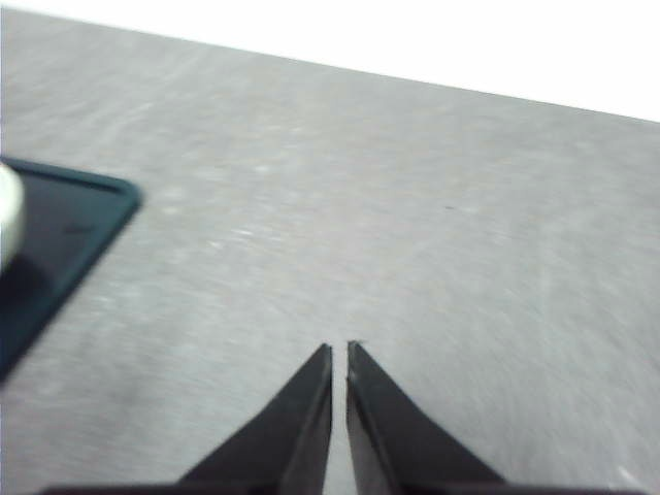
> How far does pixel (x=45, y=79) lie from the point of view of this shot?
Close to 531 mm.
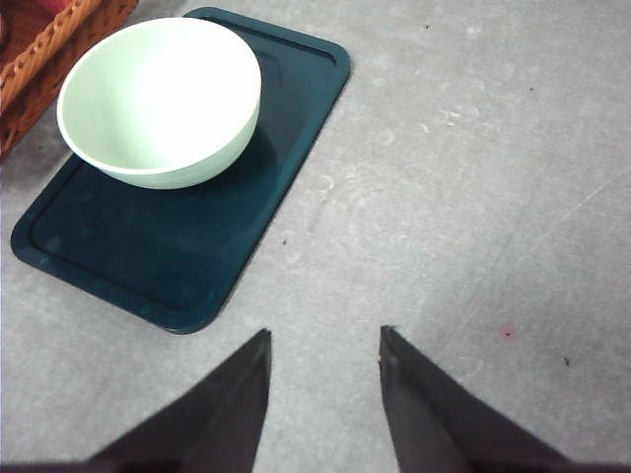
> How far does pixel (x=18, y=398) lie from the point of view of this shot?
Close to 277 mm.
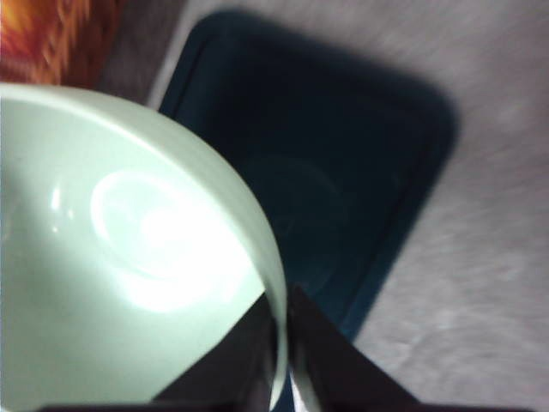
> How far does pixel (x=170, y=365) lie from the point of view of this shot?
Close to 147 mm.
